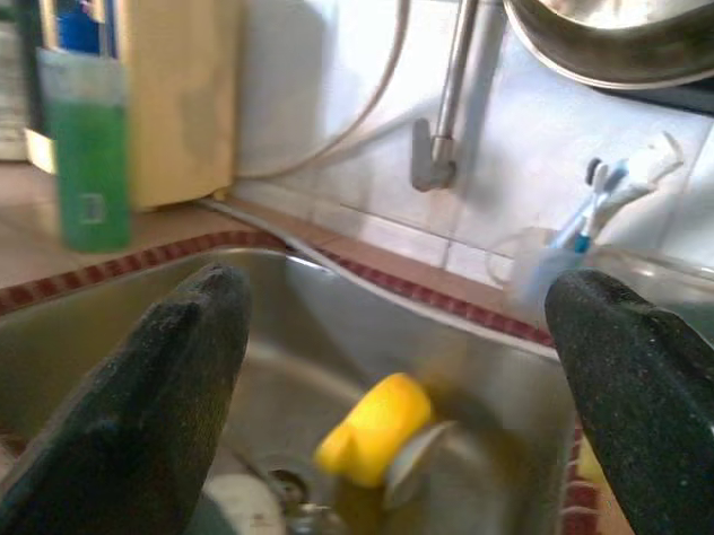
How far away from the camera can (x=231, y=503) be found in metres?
0.305

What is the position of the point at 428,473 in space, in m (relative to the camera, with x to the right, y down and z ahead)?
(0.069, 0.199, 0.441)

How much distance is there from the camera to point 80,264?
396 mm

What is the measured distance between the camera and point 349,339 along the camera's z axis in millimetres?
502

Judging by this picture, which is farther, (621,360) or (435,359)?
(435,359)

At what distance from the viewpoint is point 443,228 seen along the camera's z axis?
508 millimetres

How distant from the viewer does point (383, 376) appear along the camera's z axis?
49.5 centimetres

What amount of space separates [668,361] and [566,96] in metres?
0.416

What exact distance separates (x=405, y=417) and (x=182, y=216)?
343mm

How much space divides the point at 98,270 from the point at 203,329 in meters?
0.381

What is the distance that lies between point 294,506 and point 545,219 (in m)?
0.356

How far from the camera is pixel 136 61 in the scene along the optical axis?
0.428 m

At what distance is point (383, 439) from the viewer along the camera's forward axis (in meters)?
0.375

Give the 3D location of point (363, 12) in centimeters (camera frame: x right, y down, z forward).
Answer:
(0.7, -27.6, 48.8)

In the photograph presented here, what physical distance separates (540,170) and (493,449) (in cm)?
27.3

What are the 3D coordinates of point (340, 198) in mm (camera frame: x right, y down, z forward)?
(-20, -86, 560)

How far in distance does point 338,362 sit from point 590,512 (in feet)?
1.032

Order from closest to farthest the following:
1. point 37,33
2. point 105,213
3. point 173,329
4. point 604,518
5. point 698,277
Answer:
point 173,329 → point 604,518 → point 698,277 → point 105,213 → point 37,33

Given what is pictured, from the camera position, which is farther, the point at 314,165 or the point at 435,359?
the point at 314,165

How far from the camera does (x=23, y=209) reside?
0.484 metres

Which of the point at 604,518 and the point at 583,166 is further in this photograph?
the point at 583,166

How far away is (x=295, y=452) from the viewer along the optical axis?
453 millimetres

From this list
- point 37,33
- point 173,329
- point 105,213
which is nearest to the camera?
point 173,329
